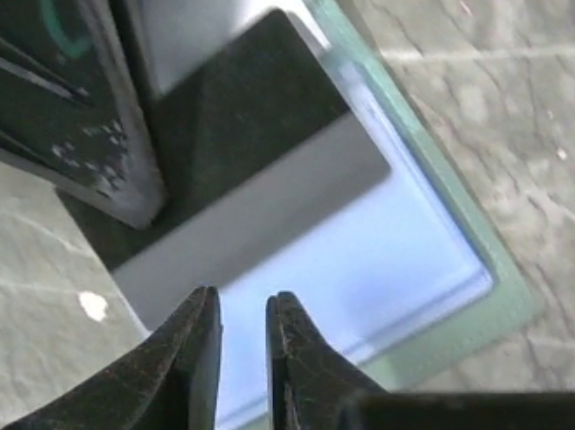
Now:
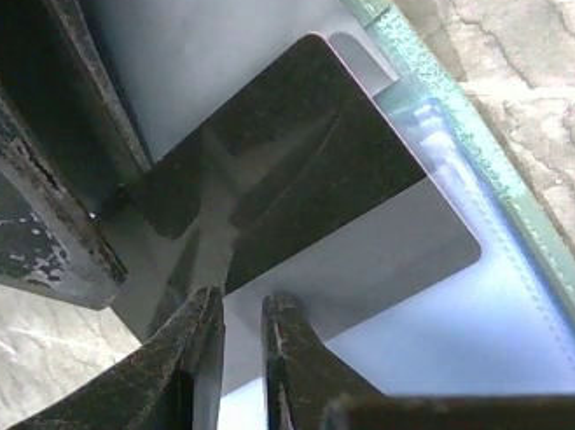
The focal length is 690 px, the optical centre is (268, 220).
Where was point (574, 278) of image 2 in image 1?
[458, 192]
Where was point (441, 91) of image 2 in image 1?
[361, 56]
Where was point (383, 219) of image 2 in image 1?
[318, 148]
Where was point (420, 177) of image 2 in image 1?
[346, 114]
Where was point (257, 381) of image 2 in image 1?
hidden
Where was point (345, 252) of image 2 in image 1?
[288, 177]
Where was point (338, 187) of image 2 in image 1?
[284, 126]
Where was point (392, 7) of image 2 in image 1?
out of view
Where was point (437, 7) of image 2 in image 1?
out of view
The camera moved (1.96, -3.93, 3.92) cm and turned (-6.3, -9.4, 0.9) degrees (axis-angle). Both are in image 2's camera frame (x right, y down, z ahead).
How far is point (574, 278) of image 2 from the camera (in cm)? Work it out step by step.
Same point in image 1: (458, 192)
Lens distortion: small
Corrected for the turn = (458, 192) rotated by (6.3, 9.4, -0.9) degrees = (589, 107)
Shift in y = 107 - 278 = -171 px
Pixels from centre = 107 - 220 = -113 px
Depth = (focal length × move down - pixels from centre × move ahead) / shift = (690 × (-3.93) - (-113) × 3.92) / (-171) = (-2711.7 - (-442.96)) / (-171) = -2268.74 / (-171) = 13.3 cm
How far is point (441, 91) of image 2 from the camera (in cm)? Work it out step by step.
Same point in image 1: (361, 56)
Lens distortion: small
Corrected for the turn = (361, 56) rotated by (6.3, 9.4, -0.9) degrees = (482, -37)
Shift in y = -37 - 91 = -128 px
Pixels from centre = -37 - 220 = -257 px
Depth = (focal length × move down - pixels from centre × move ahead) / shift = (690 × (-3.93) - (-257) × 3.92) / (-128) = (-2711.7 - (-1007.44)) / (-128) = -1704.26 / (-128) = 13.3 cm
